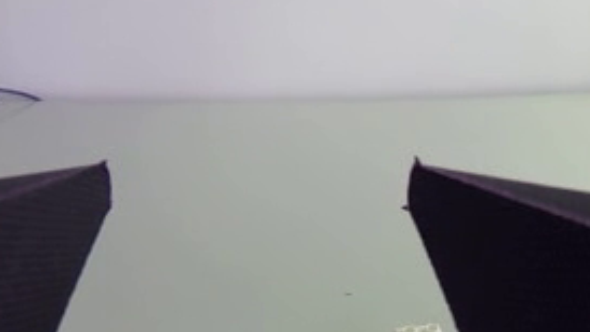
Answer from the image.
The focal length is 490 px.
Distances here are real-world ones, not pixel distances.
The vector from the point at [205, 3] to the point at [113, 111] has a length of 0.227 meters.
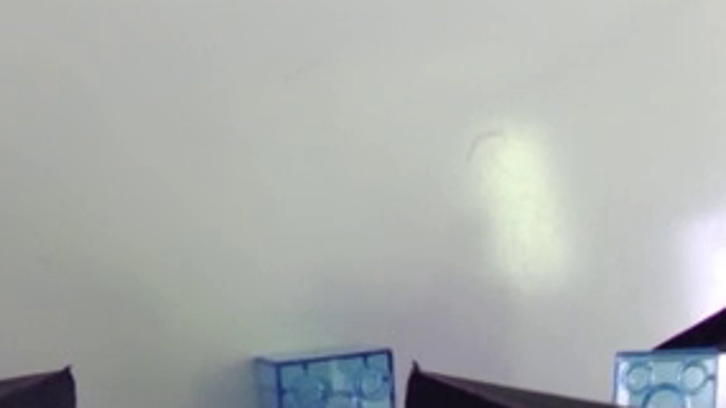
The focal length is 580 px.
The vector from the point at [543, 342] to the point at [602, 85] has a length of 0.108 meters.
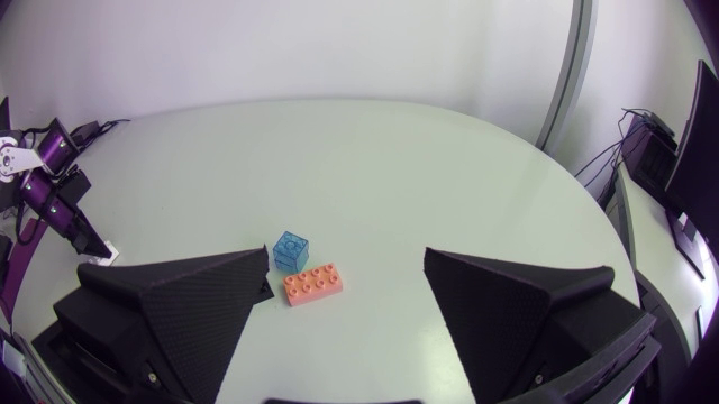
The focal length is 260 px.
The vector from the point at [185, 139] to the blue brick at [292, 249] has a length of 0.497 meters.
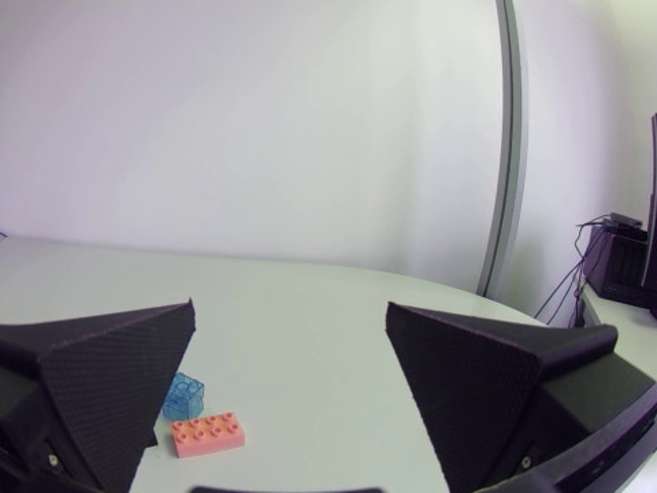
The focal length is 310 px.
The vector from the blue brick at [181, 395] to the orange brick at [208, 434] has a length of 0.046 meters.
